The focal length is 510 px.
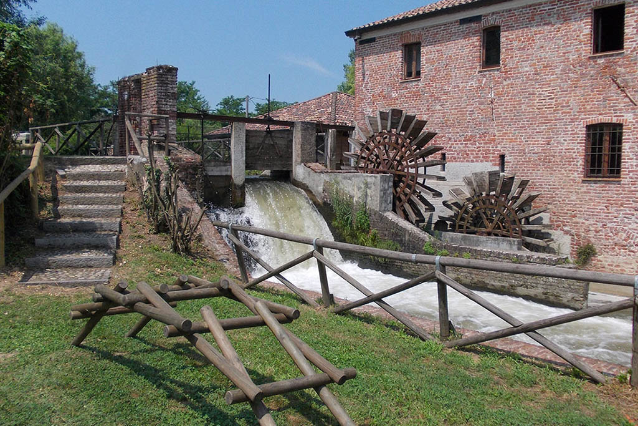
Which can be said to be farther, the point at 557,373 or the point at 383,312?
the point at 383,312

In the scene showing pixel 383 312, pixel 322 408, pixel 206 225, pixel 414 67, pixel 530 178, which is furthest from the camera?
pixel 414 67

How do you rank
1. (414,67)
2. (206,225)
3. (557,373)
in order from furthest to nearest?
(414,67)
(206,225)
(557,373)

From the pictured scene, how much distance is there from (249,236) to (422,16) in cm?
838

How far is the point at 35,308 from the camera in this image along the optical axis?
516 cm

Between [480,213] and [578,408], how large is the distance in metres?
9.72

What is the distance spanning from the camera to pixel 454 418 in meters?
3.38

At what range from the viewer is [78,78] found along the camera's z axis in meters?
31.1

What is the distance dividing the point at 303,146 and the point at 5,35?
32.6 ft

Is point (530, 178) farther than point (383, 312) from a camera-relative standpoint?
Yes

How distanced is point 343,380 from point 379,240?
985 centimetres

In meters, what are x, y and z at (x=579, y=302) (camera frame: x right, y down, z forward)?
(4.90, 1.68, 9.54)

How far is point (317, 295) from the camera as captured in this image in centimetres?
652

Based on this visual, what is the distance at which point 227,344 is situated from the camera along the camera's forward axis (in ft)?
9.57

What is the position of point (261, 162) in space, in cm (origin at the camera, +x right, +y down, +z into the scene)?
(-171, -151, 1520)

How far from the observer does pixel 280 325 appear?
318 centimetres

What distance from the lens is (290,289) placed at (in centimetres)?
662

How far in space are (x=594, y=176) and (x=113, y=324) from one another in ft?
38.1

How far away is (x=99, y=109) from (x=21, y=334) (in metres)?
33.9

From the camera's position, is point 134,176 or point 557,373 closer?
point 557,373

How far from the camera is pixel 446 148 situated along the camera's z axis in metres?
15.1

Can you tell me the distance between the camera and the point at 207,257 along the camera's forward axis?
8.01 metres

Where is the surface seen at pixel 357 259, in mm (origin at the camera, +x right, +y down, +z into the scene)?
(968, 1165, 12820)
